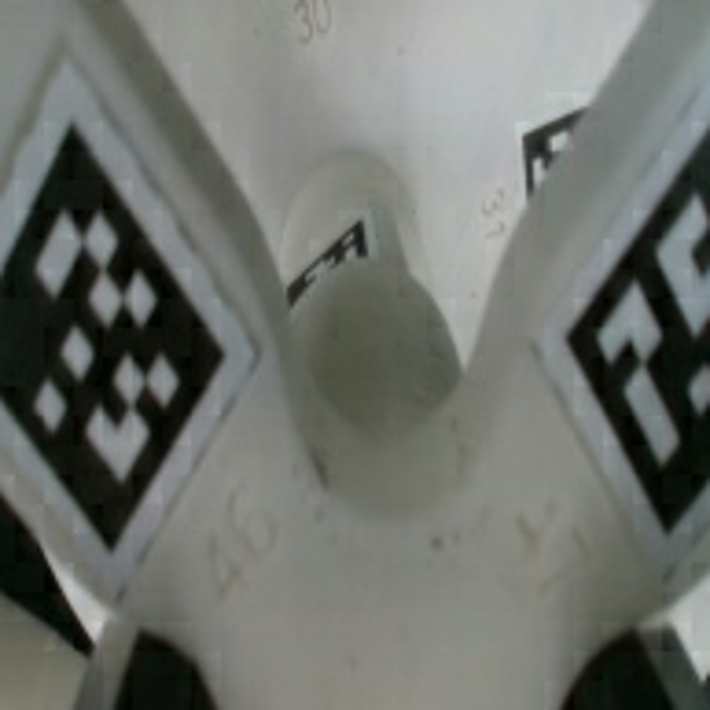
The spot at (303, 167) lies at roughly 16.1 centimeters from the camera.
The spot at (557, 546) lies at roughly 6.7 centimeters from the camera.
The spot at (605, 435) lies at roughly 6.4 centimeters from the camera.
The spot at (564, 428) lies at roughly 6.4 centimeters from the camera.
The spot at (656, 498) lies at roughly 6.6 centimeters from the camera.
The spot at (568, 435) lies at roughly 6.4 centimeters from the camera.
Between the spot at (564, 428) and the spot at (45, 366), the distance is 5.5 centimeters.
Going straight from the spot at (303, 167) to the spot at (557, 546) covers 10.9 centimeters.
